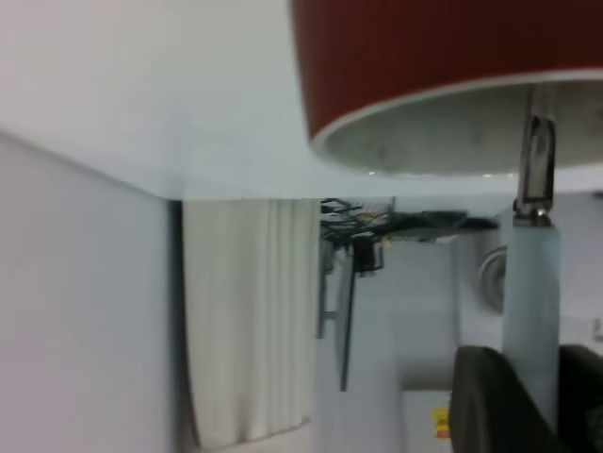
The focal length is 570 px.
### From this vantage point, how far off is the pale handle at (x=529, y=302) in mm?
114 millimetres

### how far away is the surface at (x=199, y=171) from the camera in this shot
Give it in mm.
586 millimetres

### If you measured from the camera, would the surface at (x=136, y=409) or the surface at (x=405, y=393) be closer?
the surface at (x=136, y=409)

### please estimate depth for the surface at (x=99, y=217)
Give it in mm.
609 millimetres

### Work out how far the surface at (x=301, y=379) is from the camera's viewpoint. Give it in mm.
904 millimetres

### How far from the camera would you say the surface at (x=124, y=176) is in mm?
620 millimetres

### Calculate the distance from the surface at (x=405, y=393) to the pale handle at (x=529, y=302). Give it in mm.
3564 millimetres

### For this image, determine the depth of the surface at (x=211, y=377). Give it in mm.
832 millimetres

